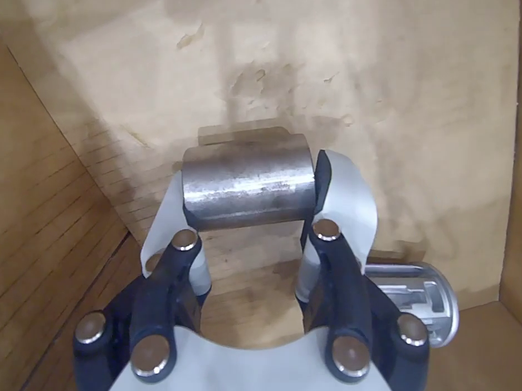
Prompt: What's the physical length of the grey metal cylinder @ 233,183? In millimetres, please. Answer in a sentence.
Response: Taking its longest dimension, the grey metal cylinder @ 233,183 measures about 49mm.

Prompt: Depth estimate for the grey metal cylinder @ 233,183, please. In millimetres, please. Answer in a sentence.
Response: The grey metal cylinder @ 233,183 is at a depth of 100mm.

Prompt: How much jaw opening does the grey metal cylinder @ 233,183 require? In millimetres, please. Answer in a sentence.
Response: To fit around the grey metal cylinder @ 233,183, the fingers should spread 33mm.

